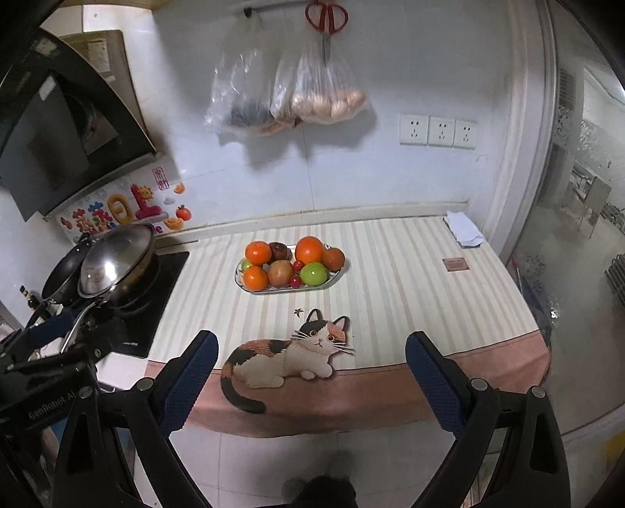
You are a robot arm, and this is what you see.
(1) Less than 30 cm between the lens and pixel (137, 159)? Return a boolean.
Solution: False
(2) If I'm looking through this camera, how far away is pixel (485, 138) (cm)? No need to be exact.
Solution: Roughly 53 cm.
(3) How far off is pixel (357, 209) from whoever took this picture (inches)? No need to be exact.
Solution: 29 in, roughly.
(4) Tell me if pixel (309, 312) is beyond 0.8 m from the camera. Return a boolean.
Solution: False
